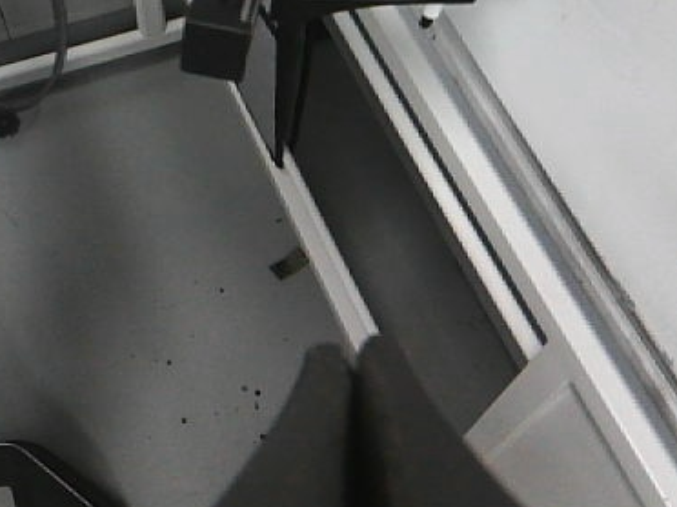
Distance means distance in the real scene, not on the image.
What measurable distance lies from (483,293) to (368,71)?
0.143 m

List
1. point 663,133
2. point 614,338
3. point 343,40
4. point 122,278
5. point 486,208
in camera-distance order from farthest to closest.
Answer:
point 122,278
point 343,40
point 486,208
point 614,338
point 663,133

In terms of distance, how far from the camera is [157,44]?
4.381 ft

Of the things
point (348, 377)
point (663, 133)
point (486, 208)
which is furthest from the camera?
point (486, 208)

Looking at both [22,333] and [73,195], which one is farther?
[73,195]

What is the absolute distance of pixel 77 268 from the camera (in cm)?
123.6

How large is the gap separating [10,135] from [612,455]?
1.119 metres

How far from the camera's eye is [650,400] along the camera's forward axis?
14.66 inches

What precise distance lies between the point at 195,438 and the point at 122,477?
0.309 ft

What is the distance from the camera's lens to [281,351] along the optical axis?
120.5 cm

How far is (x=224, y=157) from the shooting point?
1.325 m

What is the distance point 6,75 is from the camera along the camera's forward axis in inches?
49.67

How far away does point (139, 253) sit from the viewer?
4.111ft

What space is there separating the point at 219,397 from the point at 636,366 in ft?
2.899

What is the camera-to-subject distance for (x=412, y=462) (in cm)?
8.4

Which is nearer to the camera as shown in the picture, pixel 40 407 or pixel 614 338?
pixel 614 338

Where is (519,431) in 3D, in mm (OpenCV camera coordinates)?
(98, 96, 492)

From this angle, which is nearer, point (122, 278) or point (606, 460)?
point (606, 460)

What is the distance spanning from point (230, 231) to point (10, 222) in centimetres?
30.2

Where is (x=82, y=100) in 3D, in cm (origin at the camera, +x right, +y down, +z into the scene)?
(-38.8, -23.2, 135.0)

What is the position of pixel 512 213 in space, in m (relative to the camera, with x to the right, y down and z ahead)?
(0.080, -0.018, 0.409)

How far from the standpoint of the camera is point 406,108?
494 mm

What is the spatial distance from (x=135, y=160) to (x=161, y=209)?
91 mm
